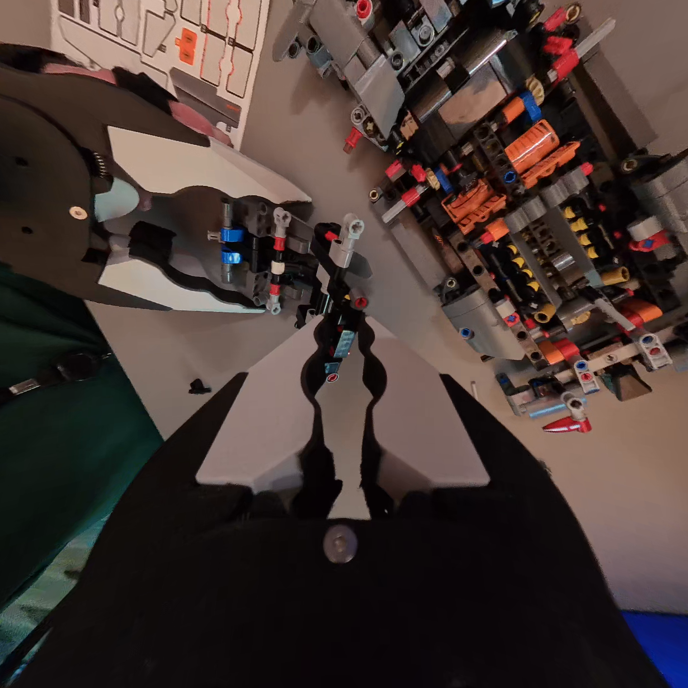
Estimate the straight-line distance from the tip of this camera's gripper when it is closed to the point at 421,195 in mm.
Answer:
81

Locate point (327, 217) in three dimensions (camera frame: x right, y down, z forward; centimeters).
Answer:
(-1.1, -8.7, 19.9)

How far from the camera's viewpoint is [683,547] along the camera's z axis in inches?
8.95

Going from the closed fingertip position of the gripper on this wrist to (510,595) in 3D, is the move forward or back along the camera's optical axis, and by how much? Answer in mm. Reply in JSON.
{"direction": "back", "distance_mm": 109}

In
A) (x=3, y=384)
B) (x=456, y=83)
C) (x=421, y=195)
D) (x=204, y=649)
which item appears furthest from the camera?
(x=3, y=384)

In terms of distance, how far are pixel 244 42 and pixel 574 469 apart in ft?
1.213

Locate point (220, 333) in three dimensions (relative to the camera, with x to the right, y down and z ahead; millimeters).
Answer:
(-110, -9, 256)

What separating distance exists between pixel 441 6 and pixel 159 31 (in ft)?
0.573

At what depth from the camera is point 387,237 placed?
0.195 metres

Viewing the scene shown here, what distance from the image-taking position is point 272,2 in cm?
16.2

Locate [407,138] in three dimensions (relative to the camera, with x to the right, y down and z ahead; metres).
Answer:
(0.031, -0.101, 0.141)

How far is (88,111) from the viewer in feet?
0.388

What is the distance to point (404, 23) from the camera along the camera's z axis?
12.8 cm

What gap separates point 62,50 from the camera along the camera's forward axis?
0.198m

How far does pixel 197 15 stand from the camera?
0.566 ft

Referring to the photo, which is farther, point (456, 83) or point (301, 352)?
point (456, 83)

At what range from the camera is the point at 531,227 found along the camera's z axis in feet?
0.472

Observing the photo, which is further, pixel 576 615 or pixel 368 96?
pixel 368 96

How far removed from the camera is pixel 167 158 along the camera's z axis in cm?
13.8

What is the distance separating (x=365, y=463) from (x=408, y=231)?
0.188 metres

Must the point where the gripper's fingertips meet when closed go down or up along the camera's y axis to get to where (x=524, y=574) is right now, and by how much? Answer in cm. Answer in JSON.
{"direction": "down", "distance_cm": 5.2}

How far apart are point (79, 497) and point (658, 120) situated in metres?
0.520

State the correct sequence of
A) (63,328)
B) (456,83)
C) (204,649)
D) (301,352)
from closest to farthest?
1. (204,649)
2. (301,352)
3. (456,83)
4. (63,328)

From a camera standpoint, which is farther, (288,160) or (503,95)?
(288,160)

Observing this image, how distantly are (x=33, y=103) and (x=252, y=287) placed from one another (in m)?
0.123

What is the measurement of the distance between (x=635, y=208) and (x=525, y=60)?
86mm

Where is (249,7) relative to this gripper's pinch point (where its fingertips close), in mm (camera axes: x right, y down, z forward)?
(-55, -177, 13)
